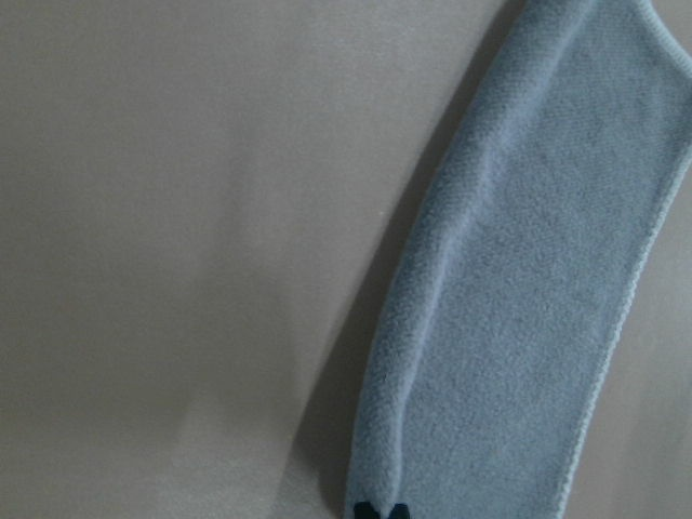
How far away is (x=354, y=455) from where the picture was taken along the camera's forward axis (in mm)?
172

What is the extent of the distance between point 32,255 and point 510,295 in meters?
0.165

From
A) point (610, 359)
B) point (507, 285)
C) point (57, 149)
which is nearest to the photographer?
point (57, 149)

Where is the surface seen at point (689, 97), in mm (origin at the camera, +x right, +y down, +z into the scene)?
(178, -85, 258)

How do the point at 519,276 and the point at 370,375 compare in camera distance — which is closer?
the point at 370,375

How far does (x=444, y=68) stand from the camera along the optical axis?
0.186m

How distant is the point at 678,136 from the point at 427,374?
0.190 metres

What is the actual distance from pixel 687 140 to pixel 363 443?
23.0 cm

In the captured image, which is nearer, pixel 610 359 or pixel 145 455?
pixel 145 455

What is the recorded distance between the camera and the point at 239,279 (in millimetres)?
156

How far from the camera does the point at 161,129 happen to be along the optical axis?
0.469 feet

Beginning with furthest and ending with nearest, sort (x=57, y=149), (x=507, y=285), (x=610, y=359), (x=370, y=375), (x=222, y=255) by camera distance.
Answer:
(x=610, y=359), (x=507, y=285), (x=370, y=375), (x=222, y=255), (x=57, y=149)

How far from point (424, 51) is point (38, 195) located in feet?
0.438

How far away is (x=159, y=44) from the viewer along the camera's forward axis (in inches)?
5.57

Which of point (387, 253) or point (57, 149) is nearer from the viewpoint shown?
point (57, 149)

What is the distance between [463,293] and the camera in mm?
190

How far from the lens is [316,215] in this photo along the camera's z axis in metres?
0.166

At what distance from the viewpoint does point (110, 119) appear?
0.449 feet

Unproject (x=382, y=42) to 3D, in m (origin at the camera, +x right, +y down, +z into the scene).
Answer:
(0.013, -0.076, 0.173)

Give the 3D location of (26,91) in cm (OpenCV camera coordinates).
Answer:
(-8.2, -4.4, 12.8)

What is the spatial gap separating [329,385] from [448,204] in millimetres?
77

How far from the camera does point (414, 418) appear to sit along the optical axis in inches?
7.15

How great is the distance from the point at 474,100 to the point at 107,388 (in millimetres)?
159
